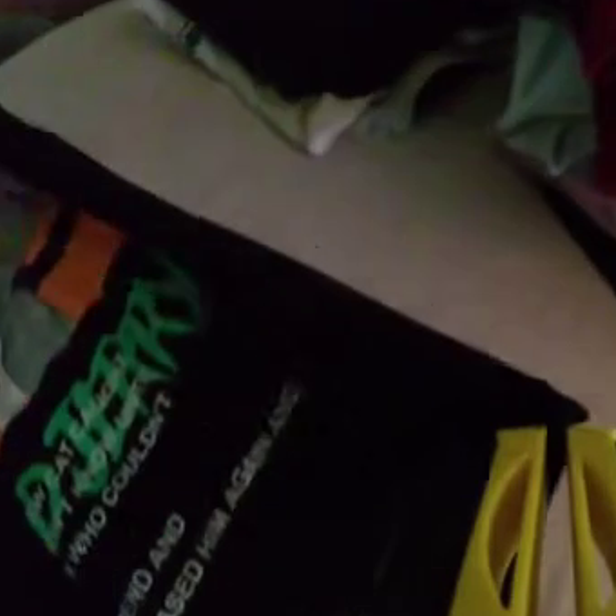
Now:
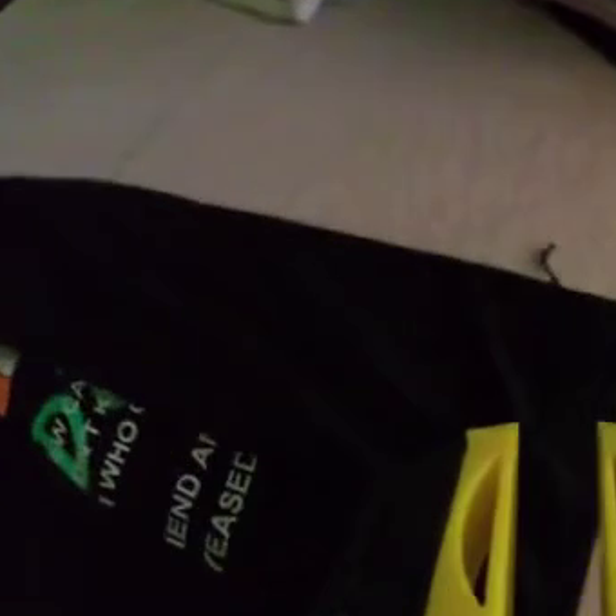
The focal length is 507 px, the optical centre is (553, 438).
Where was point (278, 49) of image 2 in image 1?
[289, 174]
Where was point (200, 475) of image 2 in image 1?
[155, 574]
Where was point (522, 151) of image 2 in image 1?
[480, 333]
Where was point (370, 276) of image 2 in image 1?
[325, 433]
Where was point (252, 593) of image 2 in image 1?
out of view
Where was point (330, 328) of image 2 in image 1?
[284, 474]
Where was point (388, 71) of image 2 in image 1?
[381, 226]
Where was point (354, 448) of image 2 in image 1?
[286, 584]
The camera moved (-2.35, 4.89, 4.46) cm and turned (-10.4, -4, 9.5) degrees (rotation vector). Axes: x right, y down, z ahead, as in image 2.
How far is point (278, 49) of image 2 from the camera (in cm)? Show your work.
Same point in image 1: (289, 174)
Lens distortion: too large to triangulate
Estimated depth ~ 27.6 cm
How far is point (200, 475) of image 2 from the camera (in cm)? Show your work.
Same point in image 1: (155, 574)
Lens distortion: too large to triangulate
Estimated depth ~ 21.1 cm
